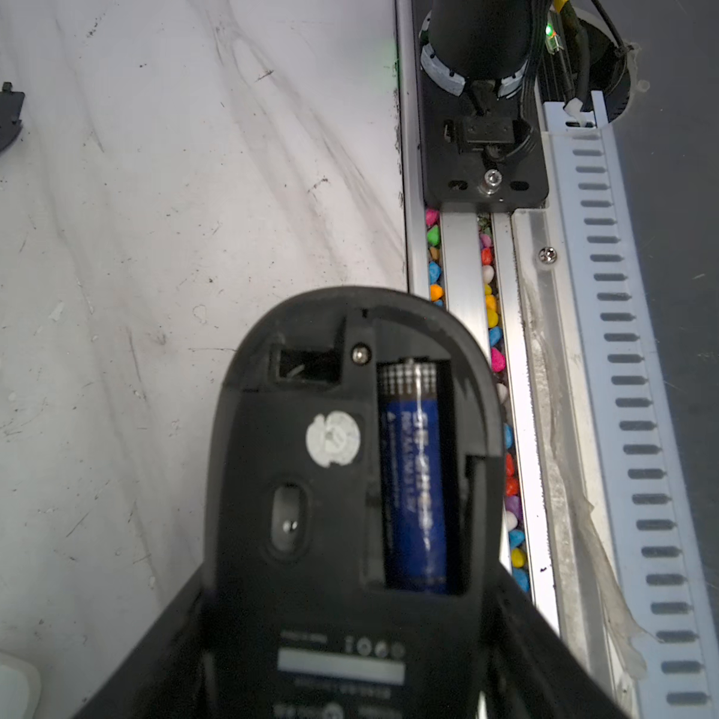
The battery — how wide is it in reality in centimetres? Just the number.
1.2
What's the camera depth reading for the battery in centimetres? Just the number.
8.1
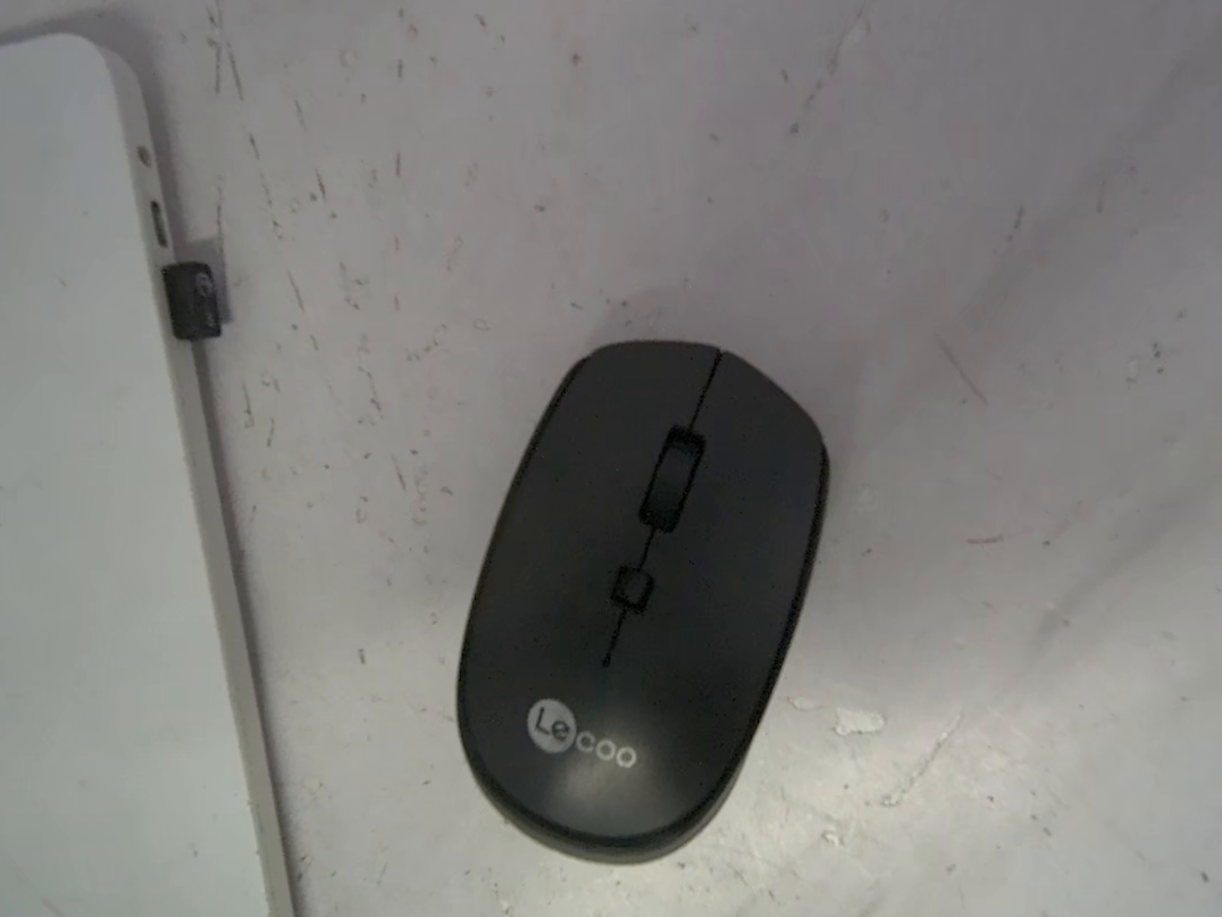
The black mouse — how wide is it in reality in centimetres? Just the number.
5.6
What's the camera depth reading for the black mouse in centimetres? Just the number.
13.6
